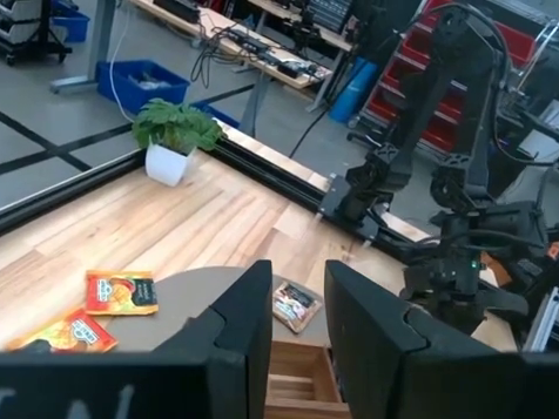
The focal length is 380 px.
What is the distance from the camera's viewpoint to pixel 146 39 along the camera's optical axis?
359.4cm

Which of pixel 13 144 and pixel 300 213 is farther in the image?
pixel 13 144

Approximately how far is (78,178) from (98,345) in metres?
0.271

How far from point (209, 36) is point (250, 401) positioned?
209.9 centimetres

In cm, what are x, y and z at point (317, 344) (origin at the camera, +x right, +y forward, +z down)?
(4.2, 42.3, 15.0)

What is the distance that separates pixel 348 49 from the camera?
3.695 meters

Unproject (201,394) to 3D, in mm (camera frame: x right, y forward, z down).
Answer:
(-7, 34, 17)

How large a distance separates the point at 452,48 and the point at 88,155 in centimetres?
193.2

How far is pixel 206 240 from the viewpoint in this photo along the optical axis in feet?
1.852

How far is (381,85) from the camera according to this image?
3.913 m

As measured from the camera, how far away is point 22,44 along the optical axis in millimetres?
2461

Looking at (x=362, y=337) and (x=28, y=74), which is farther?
(x=28, y=74)

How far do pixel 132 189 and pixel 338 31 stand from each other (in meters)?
3.718

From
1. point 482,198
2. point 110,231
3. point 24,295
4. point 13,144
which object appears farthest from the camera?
point 13,144

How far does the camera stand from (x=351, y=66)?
12.576 feet

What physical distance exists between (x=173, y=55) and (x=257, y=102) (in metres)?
1.729

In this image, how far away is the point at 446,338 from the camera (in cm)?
6.4

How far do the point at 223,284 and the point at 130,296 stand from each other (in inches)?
4.87

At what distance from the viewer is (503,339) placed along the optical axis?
678mm

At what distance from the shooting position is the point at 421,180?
3.904 metres

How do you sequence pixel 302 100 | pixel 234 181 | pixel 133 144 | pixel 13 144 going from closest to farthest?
pixel 234 181, pixel 13 144, pixel 133 144, pixel 302 100

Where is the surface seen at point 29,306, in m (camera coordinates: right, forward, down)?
(-0.252, 0.371, 0.099)

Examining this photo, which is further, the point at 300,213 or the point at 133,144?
the point at 133,144
